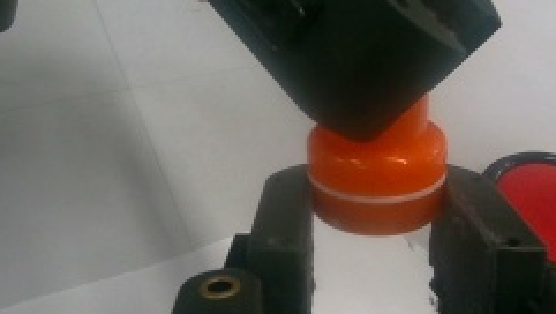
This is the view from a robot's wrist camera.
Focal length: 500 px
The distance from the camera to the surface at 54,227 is 7.2 inches.
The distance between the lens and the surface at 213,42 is 10.7 inches.
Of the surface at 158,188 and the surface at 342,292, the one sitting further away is the surface at 158,188.
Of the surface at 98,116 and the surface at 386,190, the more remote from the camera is the surface at 98,116.
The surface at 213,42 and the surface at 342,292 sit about 6.2 inches from each other.
